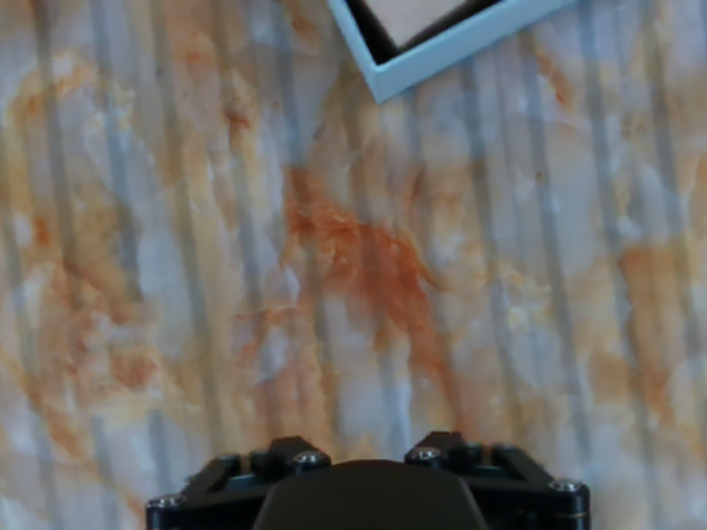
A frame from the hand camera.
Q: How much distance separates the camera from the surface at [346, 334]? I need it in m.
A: 0.440 metres
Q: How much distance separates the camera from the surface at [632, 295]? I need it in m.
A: 0.427 metres
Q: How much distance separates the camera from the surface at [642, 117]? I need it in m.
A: 0.428 metres
